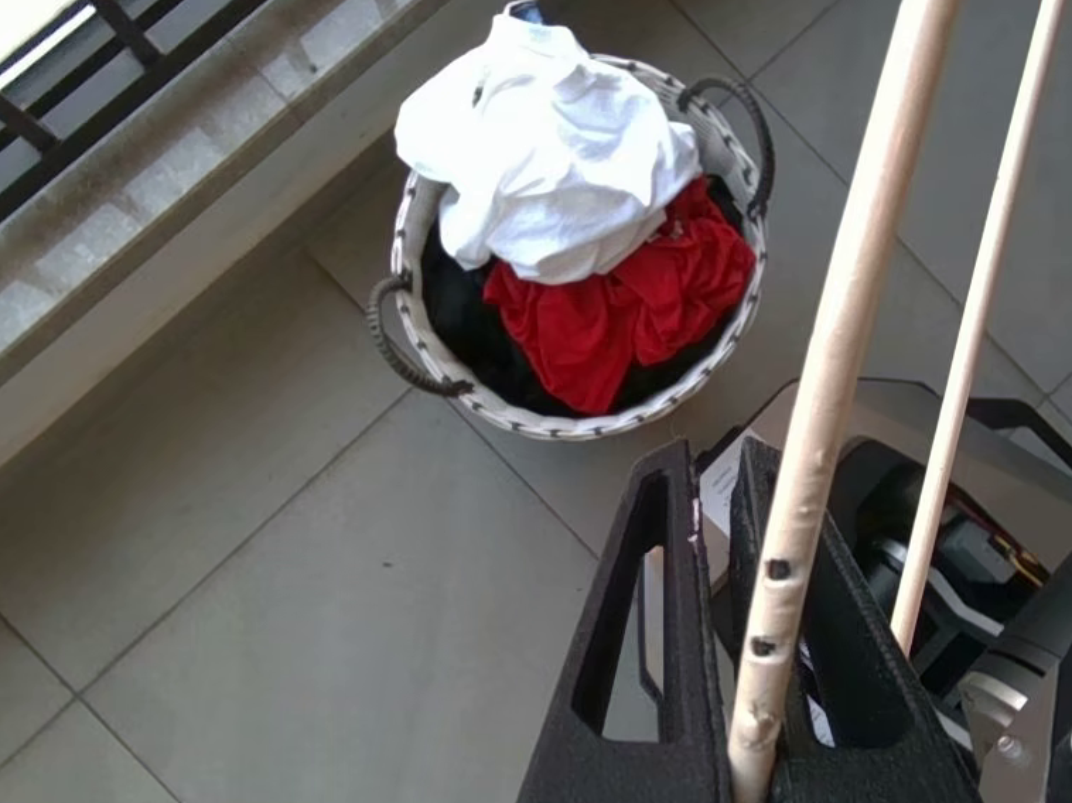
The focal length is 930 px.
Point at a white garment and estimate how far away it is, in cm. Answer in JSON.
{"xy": [533, 126], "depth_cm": 79.6}
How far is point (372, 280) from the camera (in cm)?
119.4
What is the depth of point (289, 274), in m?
1.189
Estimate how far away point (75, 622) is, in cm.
115.9
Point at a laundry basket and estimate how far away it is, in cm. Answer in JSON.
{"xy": [444, 378], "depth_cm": 88.5}
